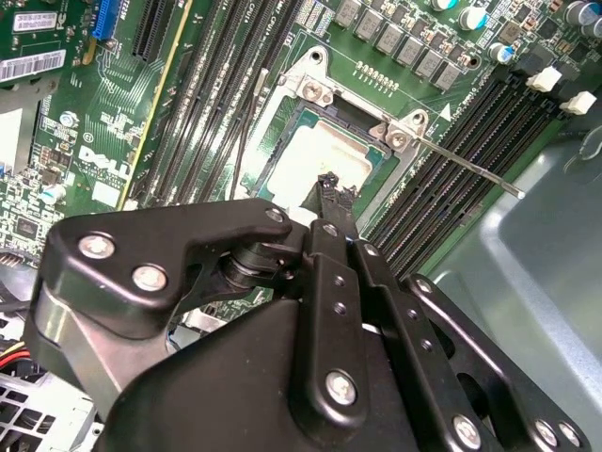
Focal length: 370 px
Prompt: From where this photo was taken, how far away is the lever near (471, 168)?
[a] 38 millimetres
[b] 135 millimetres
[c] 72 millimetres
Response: [b]

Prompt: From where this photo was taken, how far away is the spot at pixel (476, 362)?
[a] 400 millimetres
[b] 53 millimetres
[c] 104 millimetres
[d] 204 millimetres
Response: [c]

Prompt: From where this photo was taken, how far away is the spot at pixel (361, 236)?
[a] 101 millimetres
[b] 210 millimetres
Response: [b]

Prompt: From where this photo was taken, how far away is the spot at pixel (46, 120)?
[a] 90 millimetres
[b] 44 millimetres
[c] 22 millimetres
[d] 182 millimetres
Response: [d]

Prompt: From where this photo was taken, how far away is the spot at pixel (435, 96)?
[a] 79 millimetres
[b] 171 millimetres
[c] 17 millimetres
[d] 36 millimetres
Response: [b]

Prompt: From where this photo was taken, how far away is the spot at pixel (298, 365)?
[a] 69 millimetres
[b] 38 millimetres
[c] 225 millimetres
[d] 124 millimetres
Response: [a]

